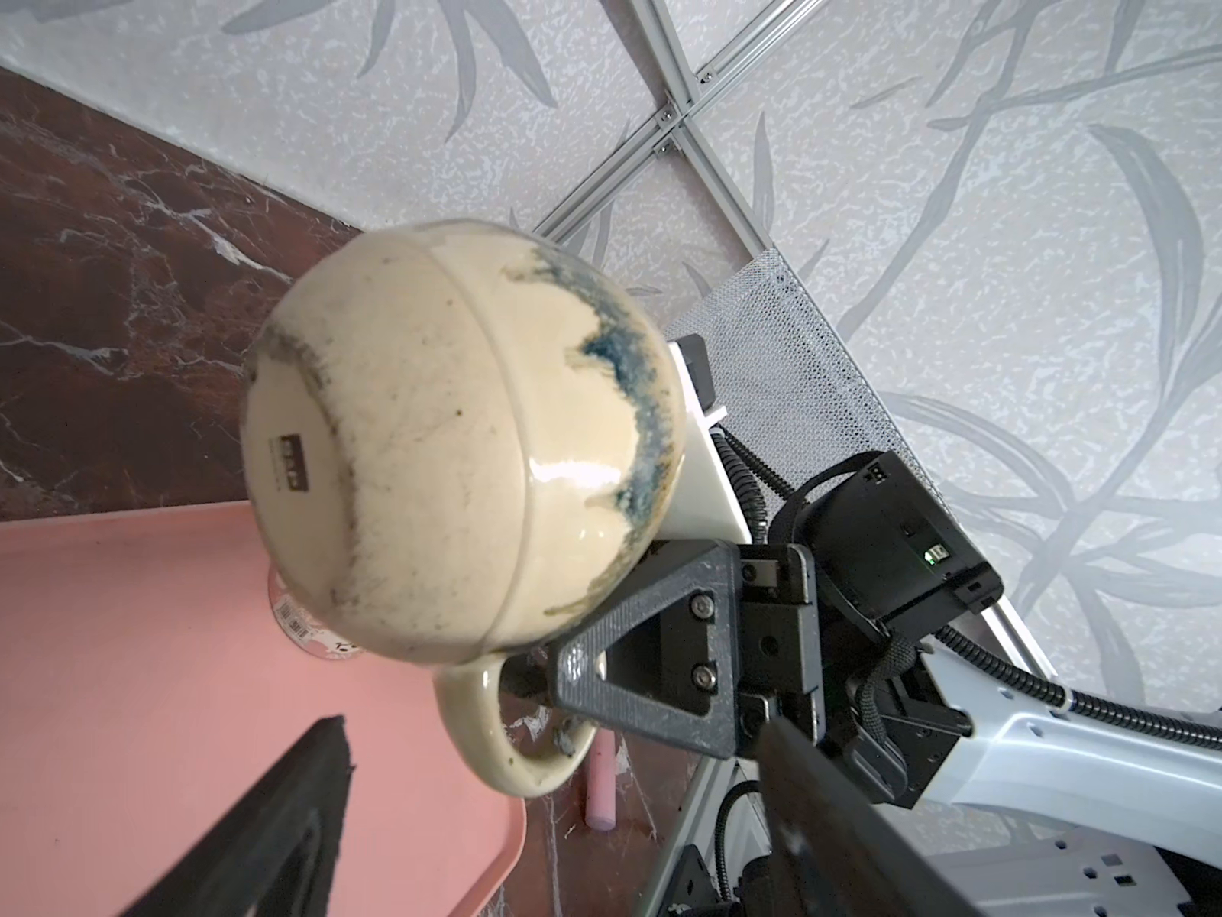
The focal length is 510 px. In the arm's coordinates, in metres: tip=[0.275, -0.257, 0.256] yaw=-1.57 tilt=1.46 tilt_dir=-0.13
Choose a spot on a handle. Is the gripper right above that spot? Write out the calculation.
Handle: pixel (524, 775)
Where the gripper would land: below the picture
Offset right in the picture ≈ 0.025 m
Offset up in the picture ≈ 0.013 m
Picture right, in the arm's axes = (cos(yaw), sin(yaw)) = (cos(-1.57), sin(-1.57)) = (0.001, -1.000)
Picture up, in the arm's axes = (-sin(yaw), cos(yaw)) = (1.000, 0.001)
Move = offset right × picture right + offset up × picture up = 0.025 × (0.001, -1.000) + 0.013 × (1.000, 0.001) = (0.013, -0.025) m
New position = tip + move = (0.275, -0.257) + (0.013, -0.025) = (0.288, -0.282) m
Length of the move = √(0.013² + (-0.025)²) = 0.028 m
Lined up (within 0.02 m)? 0.028 ≥ 0.02, so no
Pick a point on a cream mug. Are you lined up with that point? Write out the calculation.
Cream mug: pixel (463, 412)
Where the gripper would land: below the picture
Offset right in the picture ≈ -0.050 m
Offset up in the picture ≈ 0.024 m
Picture right, in the arm's axes = (cos(yaw), sin(yaw)) = (cos(-1.57), sin(-1.57)) = (0.001, -1.000)
Picture up, in the arm's axes = (-sin(yaw), cos(yaw)) = (1.000, 0.001)
Move = offset right × picture right + offset up × picture up = -0.050 × (0.001, -1.000) + 0.024 × (1.000, 0.001) = (0.024, 0.050) m
New position = tip + move = (0.275, -0.257) + (0.024, 0.050) = (0.299, -0.207) m
Length of the move = √(0.024² + 0.050²) = 0.055 m
Lined up (within 0.02 m)? 0.055 ≥ 0.02, so no
